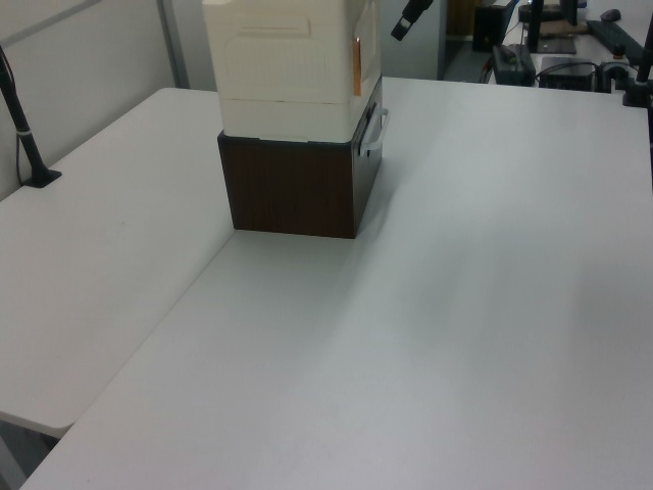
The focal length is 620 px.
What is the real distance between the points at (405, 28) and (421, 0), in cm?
6.5
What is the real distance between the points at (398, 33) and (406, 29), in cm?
1.5
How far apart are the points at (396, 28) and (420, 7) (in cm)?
6.9
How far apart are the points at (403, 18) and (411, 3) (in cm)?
4.2
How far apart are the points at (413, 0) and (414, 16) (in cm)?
2.9
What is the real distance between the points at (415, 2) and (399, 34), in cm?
6.9
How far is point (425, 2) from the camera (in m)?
0.977
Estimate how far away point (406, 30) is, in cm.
104.4
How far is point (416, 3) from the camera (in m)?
0.985
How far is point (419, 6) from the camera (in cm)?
98.7
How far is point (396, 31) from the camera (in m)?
1.043
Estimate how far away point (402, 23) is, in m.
1.034
